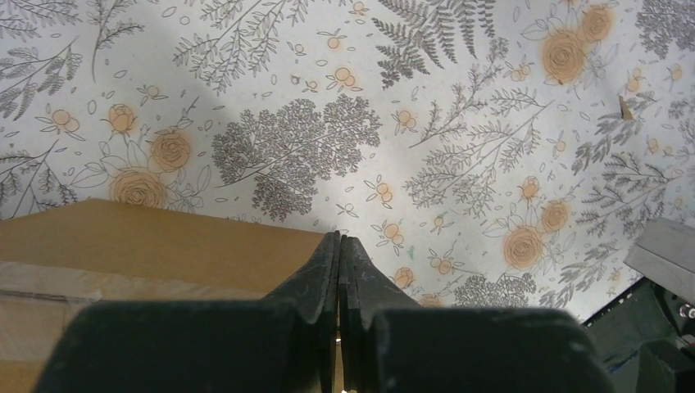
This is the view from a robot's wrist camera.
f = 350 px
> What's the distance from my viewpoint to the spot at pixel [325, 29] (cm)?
26.7 cm
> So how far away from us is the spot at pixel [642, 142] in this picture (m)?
0.331 m
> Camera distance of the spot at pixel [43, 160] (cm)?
24.6 cm
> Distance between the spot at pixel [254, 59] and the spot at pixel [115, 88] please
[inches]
3.9 in
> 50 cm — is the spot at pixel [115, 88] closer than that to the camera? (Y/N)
Y
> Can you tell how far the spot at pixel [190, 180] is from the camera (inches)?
10.4 in
